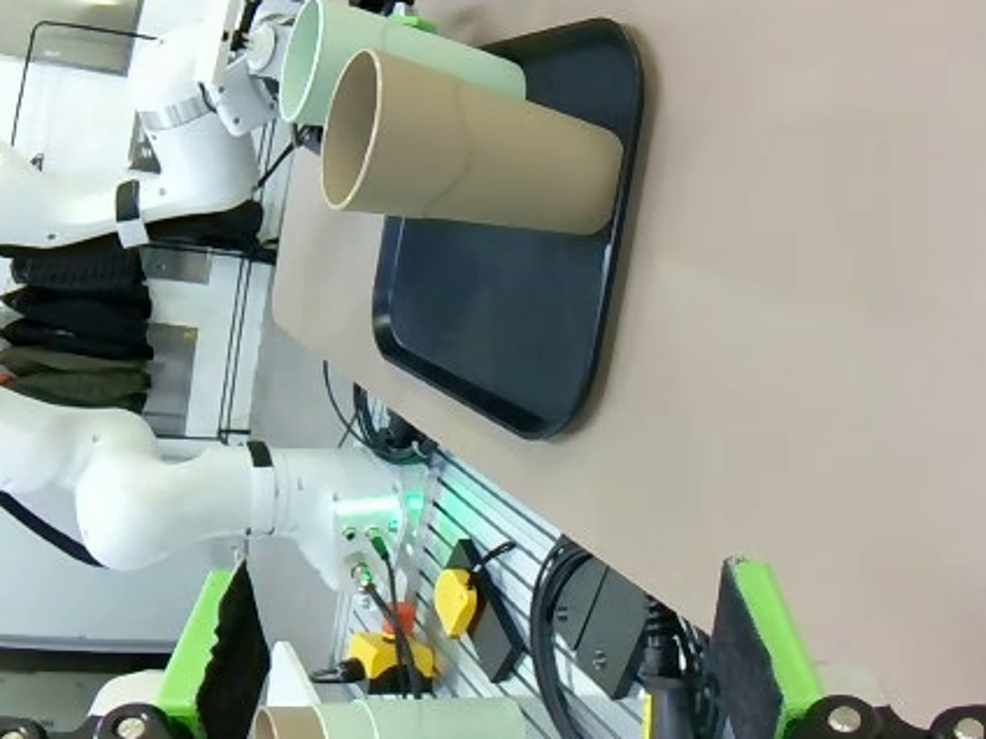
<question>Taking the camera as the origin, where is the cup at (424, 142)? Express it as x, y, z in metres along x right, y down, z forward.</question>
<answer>(-0.021, -0.099, 0.402)</answer>
